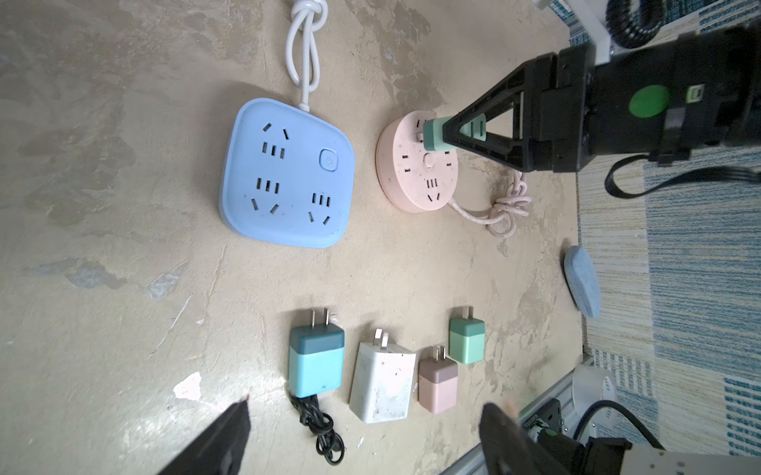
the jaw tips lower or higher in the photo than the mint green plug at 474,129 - Lower
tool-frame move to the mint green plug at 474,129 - Right: 9.2 cm; up: 5.8 cm; forward: 17.8 cm
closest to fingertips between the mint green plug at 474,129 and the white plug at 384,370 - The white plug
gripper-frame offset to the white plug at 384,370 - Right: 1.6 cm; down: 12.9 cm; forward: 10.1 cm
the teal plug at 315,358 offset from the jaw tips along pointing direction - 8.5 cm
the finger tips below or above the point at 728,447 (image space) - Above
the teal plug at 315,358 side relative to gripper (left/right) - Left
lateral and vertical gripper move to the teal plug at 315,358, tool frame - Left: 4.2 cm; down: 9.4 cm
